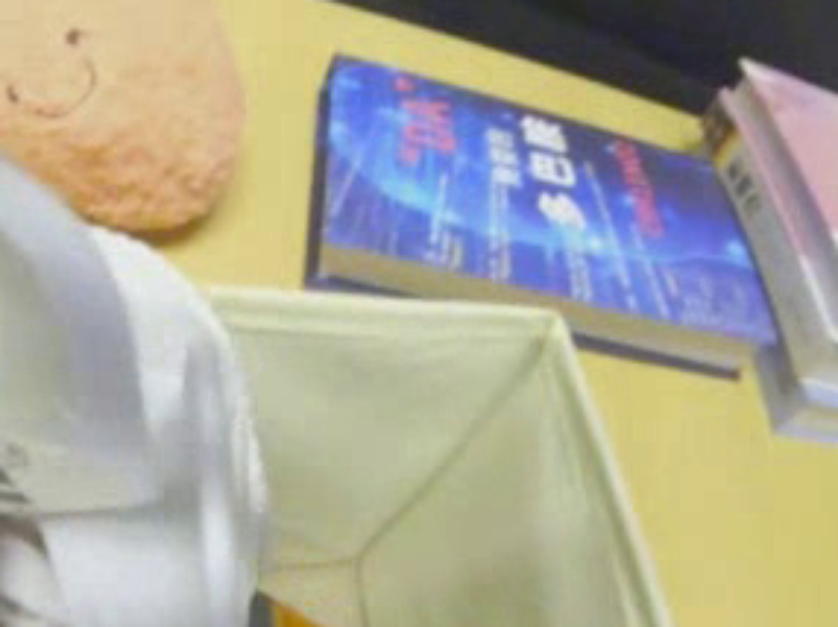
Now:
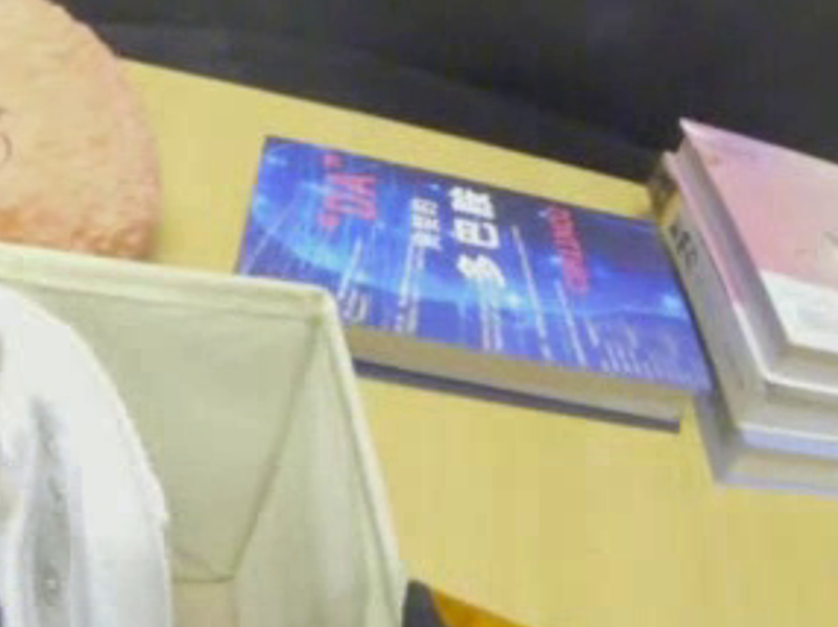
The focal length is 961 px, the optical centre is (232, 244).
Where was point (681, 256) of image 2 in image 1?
[740, 200]
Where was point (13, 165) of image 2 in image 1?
[98, 96]
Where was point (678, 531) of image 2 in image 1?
[743, 483]
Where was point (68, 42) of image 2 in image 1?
out of view
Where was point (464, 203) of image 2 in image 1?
[537, 136]
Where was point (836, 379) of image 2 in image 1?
out of view
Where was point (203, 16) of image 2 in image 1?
out of view
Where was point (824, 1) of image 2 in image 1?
out of view
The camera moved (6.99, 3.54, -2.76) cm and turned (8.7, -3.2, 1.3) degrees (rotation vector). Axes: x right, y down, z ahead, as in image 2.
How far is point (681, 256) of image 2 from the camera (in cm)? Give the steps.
Match in image 1: (740, 200)
Lens distortion: too large to triangulate
Depth by eye ~ 54.6 cm
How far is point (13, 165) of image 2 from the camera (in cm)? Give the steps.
Match in image 1: (98, 96)
Lens distortion: too large to triangulate
Depth by eye ~ 45.5 cm
